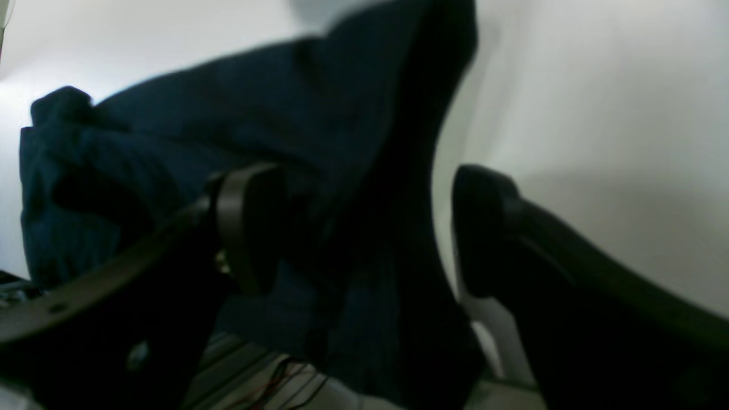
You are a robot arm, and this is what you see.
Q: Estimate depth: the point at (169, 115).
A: ~0.182 metres
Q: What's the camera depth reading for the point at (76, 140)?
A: ~0.196 metres
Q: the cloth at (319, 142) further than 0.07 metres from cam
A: yep
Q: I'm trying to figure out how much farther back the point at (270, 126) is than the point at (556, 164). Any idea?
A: ~0.025 metres
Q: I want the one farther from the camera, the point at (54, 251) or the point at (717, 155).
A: the point at (54, 251)
